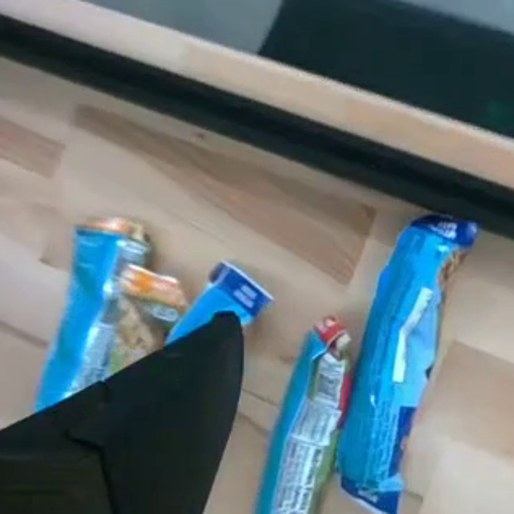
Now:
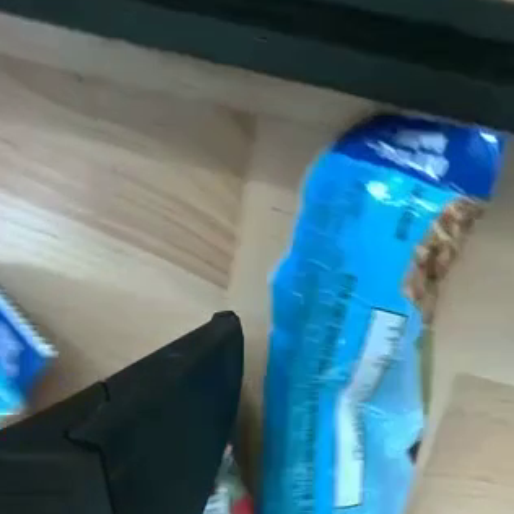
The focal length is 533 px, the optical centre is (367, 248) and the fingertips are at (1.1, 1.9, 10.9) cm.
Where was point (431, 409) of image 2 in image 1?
[438, 352]
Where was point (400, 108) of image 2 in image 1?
[440, 213]
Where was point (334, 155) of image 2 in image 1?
[411, 227]
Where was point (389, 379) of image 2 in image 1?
[422, 326]
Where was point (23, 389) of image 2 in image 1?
[253, 314]
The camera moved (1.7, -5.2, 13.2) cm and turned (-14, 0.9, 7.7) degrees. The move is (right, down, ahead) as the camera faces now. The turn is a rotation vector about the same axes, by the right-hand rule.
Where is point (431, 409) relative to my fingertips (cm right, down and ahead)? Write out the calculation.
Match in image 1: (438, 352)
Lens distortion: small
With the camera's turn undone = (438, 352) rotated by (14, -0.9, -7.7) degrees = (433, 211)
Shift in y = 211 - 409 = -198 px
Pixels from centre = 211 - 248 = -37 px
Depth = (focal length · move down - pixels from centre · move ahead) / shift = (533 · (-5.2) - (-37) · 13.2) / (-198) = (-2771.6 - (-488.4)) / (-198) = -2283.2 / (-198) = 11.5 cm
Right of the camera = (x - centre x) · depth / focal length = (431 - 367) · 11.5 / 533 = 1.4 cm
Down from the camera = (y - centre y) · depth / focal length = (409 - 248) · 11.5 / 533 = 3.5 cm
From the fingertips = (right, down, depth) - fingertips = (1.4, 3.5, 11.5) - (1.1, 1.9, 10.9) = (0.3, 1.6, 0.6) cm
Between the fingers? maybe
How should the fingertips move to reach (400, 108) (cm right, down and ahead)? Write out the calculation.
Match in image 1: (440, 213)
Lens distortion: small
With the camera's turn undone = (440, 213) rotated by (14, -0.9, -7.7) degrees = (420, 68)
Shift in y = 68 - 108 = -40 px
Pixels from centre = 68 - 248 = -180 px
Depth = (focal length · move down - pixels from centre · move ahead) / shift = (533 · (-5.2) - (-180) · 13.2) / (-40) = (-2771.6 - (-2376)) / (-40) = -395.6 / (-40) = 9.9 cm
Right of the camera = (x - centre x) · depth / focal length = (400 - 367) · 9.9 / 533 = 0.6 cm
Down from the camera = (y - centre y) · depth / focal length = (108 - 248) · 9.9 / 533 = -2.6 cm
From the fingertips = (right, down, depth) - fingertips = (0.6, -2.6, 9.9) - (1.1, 1.9, 10.9) = (-0.5, -4.5, -1.0) cm
Between the fingers? no
